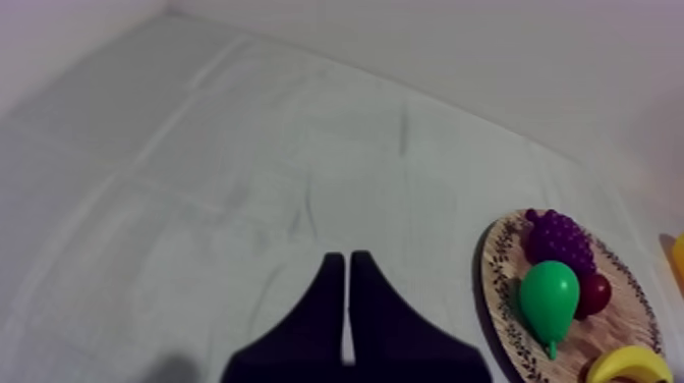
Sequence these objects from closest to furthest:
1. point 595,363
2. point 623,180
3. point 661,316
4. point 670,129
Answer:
point 595,363
point 661,316
point 670,129
point 623,180

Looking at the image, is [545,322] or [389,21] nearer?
[545,322]

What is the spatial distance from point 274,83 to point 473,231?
34.6 centimetres

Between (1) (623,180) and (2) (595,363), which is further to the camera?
(1) (623,180)

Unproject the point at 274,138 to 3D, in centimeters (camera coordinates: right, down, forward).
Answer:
(-8.1, -6.8, 46.5)

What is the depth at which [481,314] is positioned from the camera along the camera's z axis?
0.349 meters

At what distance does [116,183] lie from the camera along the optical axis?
1.163ft

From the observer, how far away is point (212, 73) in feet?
1.749

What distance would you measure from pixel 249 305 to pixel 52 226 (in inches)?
8.20

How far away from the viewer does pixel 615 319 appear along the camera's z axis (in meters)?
0.375

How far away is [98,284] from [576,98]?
2.439ft

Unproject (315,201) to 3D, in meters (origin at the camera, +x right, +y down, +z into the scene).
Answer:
(-0.028, 0.007, 0.406)

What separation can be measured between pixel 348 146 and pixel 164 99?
250 millimetres

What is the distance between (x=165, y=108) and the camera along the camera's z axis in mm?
456

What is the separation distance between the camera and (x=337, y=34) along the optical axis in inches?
24.87

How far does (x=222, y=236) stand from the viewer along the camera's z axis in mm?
346

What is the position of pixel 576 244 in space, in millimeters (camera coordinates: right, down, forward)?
(260, 56, 378)

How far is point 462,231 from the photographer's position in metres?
0.431

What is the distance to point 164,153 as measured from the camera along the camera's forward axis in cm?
40.1

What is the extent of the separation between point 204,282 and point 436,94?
1.673 feet

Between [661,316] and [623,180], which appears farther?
[623,180]

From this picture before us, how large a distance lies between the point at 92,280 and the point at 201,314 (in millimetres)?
101

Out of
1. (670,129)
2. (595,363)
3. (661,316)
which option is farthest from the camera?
(670,129)
